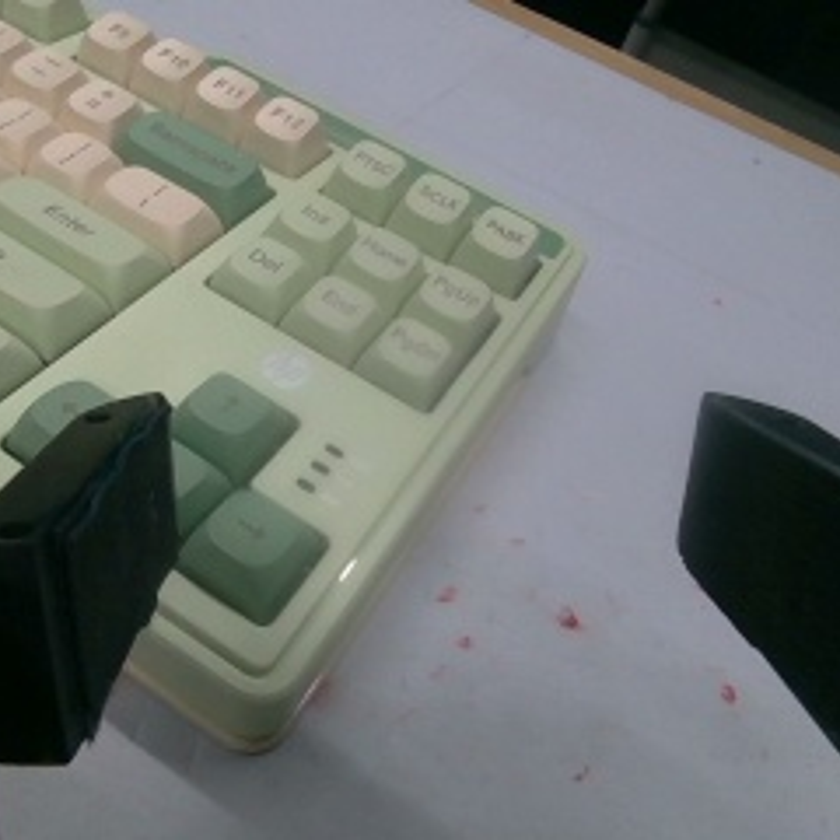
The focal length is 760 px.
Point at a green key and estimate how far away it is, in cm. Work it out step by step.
Location: (173, 148)
Edge pixels: (133, 122), (259, 205)
Span in the image = √((259 − 133)² + (205 − 122)²) = 151 px
Actual span ≈ 3.7 cm
Depth = focal length × actual span ÷ span in the image = 760 × 3.7 ÷ 151 = 18.6 cm
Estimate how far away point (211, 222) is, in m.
0.175
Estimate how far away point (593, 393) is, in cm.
21.7
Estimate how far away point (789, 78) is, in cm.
142.6
